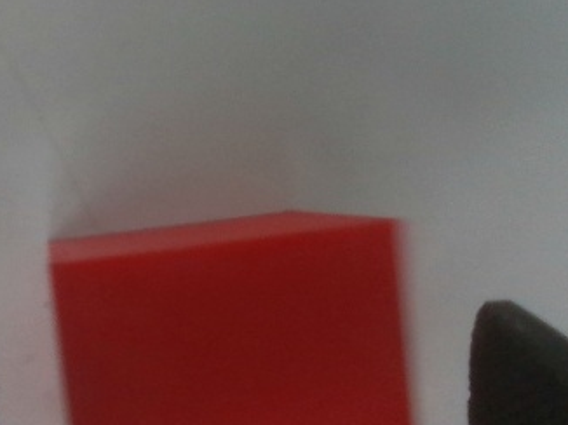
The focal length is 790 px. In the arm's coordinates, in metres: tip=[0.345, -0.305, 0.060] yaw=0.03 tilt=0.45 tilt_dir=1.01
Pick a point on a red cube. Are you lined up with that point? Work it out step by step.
Red cube: pixel (237, 350)
Where the gripper would land: (227, 373)
Error right in the picture ≈ 0.002 m
Error up in the picture ≈ 0.003 m
Picture right, in the arm's axes = (cos(yaw), sin(yaw)) = (cos(0.03), sin(0.03)) = (1.000, 0.030)
Picture up, in the arm's axes = (-sin(yaw), cos(yaw)) = (-0.030, 1.000)
Move = error right · picture right + error up · picture up = 0.002 · (1.000, 0.030) + 0.003 · (-0.030, 1.000) = (0.002, 0.003) m
Target = tip + move = (0.345, -0.305) + (0.002, 0.003) = (0.347, -0.302) m
Distance to move = √(0.002² + 0.003²) = 0.004 m
Lined up (within 0.02 m)? 0.004 < 0.02, so yes
